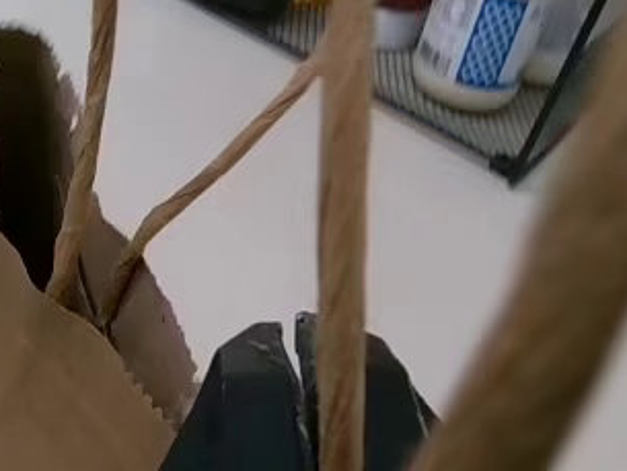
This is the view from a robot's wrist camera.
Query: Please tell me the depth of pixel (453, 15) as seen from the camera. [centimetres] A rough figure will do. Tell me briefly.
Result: It's about 45 cm away.
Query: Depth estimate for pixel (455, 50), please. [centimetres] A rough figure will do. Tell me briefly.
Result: 45 cm.
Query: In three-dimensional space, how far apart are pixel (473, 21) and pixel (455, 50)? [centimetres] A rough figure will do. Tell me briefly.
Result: I get 2 cm.
